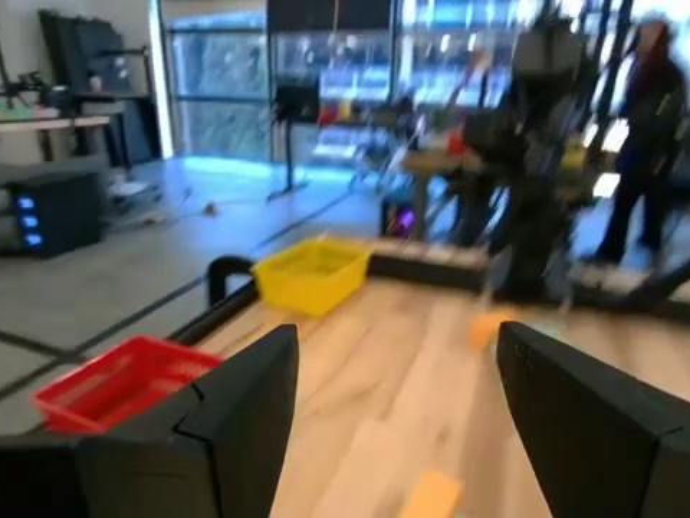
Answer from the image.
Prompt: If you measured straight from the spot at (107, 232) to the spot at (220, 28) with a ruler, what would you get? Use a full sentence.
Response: The real-world distance between the spot at (107, 232) and the spot at (220, 28) is approximately 2.58 m.

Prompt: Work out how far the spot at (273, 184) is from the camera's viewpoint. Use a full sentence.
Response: The estimated depth of the spot at (273, 184) from the camera is 5.27 m.

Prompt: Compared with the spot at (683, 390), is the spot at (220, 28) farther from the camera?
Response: yes

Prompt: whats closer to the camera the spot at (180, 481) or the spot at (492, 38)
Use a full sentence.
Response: From the camera's viewpoint, the closer of the spot at (180, 481) and the spot at (492, 38) is the spot at (180, 481).

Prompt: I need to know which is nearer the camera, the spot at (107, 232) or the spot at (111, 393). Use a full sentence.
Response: Comparing the spot at (107, 232) and the spot at (111, 393), the smaller distance from the camera belongs to the spot at (111, 393).

